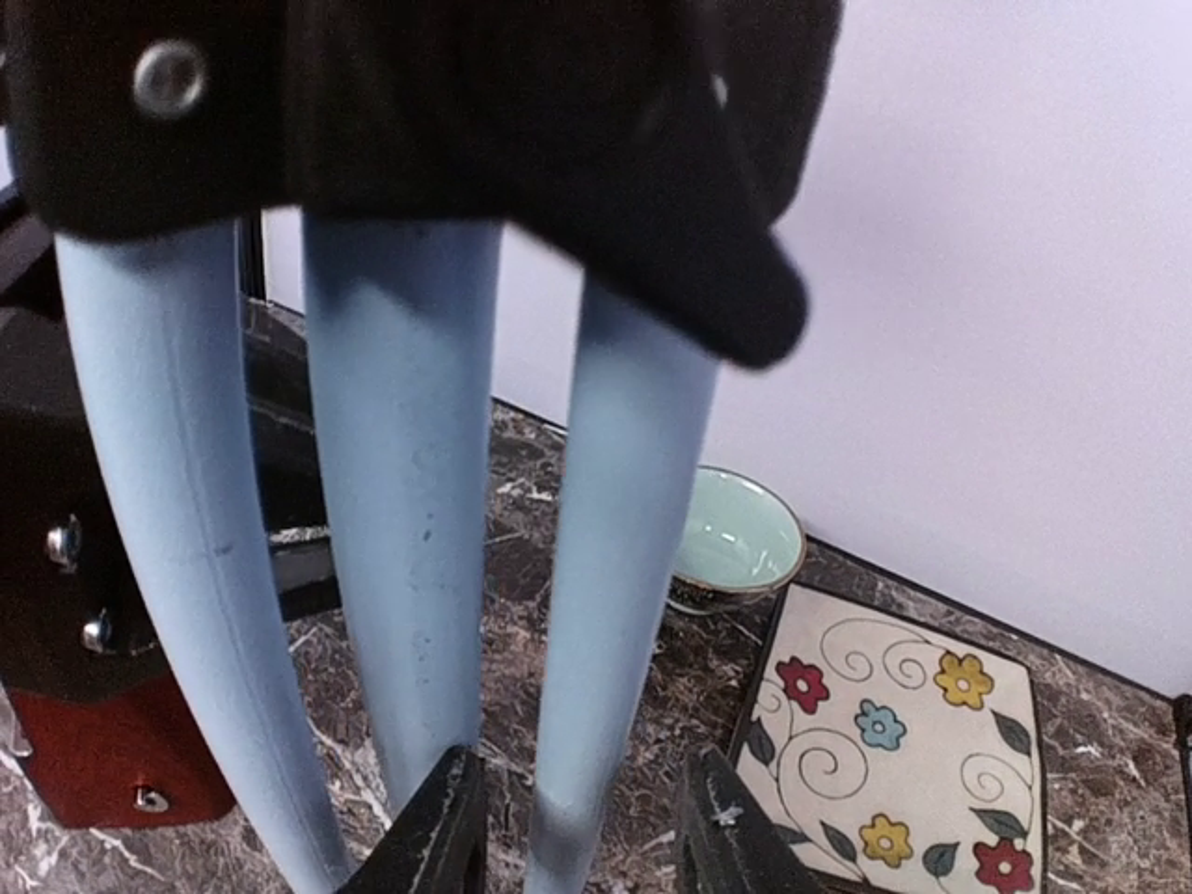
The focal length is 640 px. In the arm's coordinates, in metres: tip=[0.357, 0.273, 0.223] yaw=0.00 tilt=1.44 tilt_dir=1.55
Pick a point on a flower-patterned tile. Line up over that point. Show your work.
Flower-patterned tile: pixel (894, 764)
Going straight down, the gripper lands at: (580, 772)
Error right in the picture ≈ 0.218 m
Error up in the picture ≈ 0.112 m
Picture right, in the arm's axes = (cos(yaw), sin(yaw)) = (cos(0.00), sin(0.00)) = (1.000, 0.000)
Picture up, in the arm's axes = (-sin(yaw), cos(yaw)) = (0.000, 1.000)
Move = error right * picture right + error up * picture up = 0.218 * (1.000, 0.000) + 0.112 * (0.000, 1.000) = (0.218, 0.112) m
Target = tip + move = (0.357, 0.273) + (0.218, 0.112) = (0.575, 0.385) m
Length of the move = sqrt(0.218^2 + 0.112^2) = 0.245 m
Already lined up (within 0.02 m)? 0.245 >= 0.02, so no
